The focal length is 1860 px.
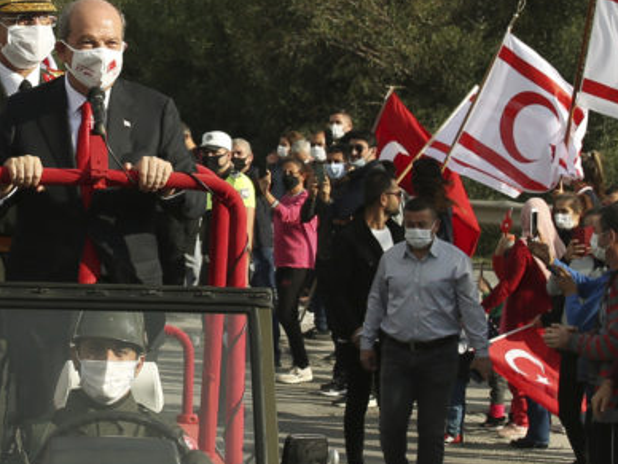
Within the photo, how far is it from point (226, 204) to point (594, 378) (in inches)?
194

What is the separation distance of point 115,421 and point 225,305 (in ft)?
1.43

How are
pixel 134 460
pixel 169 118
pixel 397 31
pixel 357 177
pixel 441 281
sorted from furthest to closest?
pixel 397 31
pixel 357 177
pixel 441 281
pixel 169 118
pixel 134 460

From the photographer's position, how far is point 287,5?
4143 centimetres

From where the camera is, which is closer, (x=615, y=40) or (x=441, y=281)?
(x=441, y=281)

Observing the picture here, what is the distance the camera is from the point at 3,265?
20.1 feet

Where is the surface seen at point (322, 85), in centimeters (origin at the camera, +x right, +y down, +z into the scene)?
(29, -314, 3977)

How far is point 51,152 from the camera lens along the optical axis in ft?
20.5

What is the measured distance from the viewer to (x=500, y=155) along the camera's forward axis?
592 inches

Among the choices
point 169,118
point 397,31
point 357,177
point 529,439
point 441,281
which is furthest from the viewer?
point 397,31

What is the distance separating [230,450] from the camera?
507 cm

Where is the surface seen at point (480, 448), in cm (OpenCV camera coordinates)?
(127, 160, 1390)

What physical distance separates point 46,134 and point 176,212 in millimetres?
640

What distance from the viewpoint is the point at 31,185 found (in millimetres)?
5546

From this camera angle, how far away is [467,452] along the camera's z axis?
13721mm

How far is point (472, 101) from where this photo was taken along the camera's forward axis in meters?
15.7

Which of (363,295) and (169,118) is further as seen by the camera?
(363,295)

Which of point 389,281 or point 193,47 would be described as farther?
point 193,47

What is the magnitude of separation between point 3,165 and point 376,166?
7352 millimetres

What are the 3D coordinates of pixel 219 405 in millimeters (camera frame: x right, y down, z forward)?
(-246, 474, 5091)

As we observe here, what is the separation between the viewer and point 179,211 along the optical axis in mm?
5916

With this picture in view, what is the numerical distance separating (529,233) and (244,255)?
6909 mm

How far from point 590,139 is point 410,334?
80.8ft
